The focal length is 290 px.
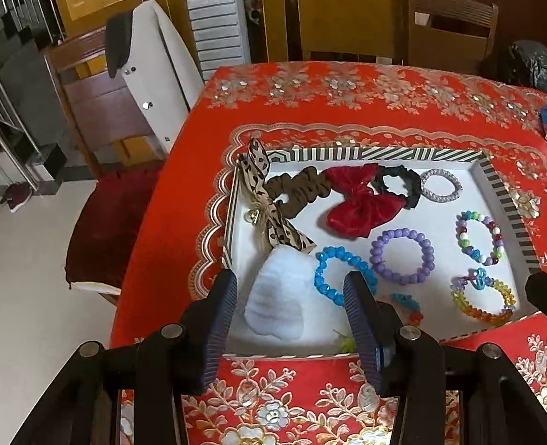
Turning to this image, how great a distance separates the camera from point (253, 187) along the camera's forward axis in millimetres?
309

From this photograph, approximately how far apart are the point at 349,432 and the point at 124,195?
0.84 m

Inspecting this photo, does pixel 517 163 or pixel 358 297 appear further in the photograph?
pixel 517 163

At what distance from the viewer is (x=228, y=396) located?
214 millimetres

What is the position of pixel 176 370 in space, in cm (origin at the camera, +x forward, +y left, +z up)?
(6.9, 2.7, -4.1)

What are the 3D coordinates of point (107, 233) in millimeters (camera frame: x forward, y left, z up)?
(718, 471, -35)

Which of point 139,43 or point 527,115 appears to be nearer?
point 527,115

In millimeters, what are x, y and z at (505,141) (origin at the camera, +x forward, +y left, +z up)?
(367, -405, 138)

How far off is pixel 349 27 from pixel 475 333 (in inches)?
37.77

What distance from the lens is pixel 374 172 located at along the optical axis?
30.8cm

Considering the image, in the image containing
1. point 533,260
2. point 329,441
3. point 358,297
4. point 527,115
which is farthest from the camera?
point 527,115

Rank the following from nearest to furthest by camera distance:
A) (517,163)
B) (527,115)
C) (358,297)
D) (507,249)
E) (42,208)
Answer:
(358,297)
(507,249)
(517,163)
(527,115)
(42,208)

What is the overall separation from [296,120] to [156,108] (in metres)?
0.54

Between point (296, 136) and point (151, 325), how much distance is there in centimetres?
30.7

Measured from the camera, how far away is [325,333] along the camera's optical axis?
0.24m

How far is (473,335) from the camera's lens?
0.21m

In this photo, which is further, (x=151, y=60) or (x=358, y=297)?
(x=151, y=60)

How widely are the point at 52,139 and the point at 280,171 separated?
2186 mm

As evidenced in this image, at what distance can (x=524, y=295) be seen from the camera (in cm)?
21.6

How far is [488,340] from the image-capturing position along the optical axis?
20.7 cm

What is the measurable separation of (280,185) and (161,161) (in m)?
0.70

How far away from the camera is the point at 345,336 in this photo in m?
0.23

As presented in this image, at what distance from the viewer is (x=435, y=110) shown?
0.42 metres
